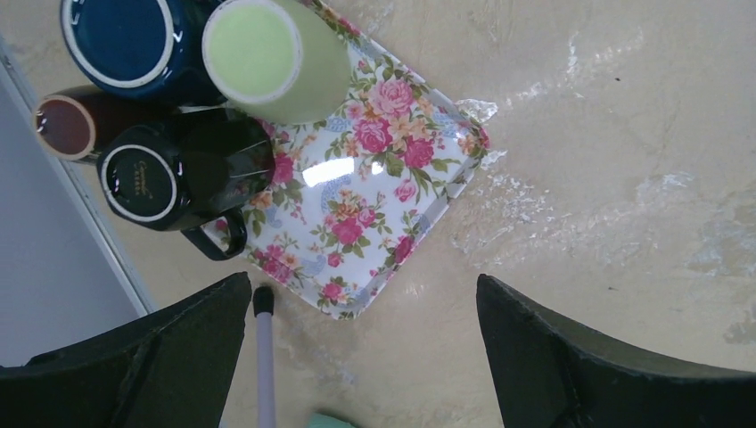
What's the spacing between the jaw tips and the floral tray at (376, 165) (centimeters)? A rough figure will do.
approximately 19 centimeters
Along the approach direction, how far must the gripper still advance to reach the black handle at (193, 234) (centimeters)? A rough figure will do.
approximately 9 centimeters
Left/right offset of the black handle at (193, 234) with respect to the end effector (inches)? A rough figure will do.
5 inches to the left
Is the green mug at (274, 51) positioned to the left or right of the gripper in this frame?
left
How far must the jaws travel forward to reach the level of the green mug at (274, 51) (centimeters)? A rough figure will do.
approximately 13 centimeters
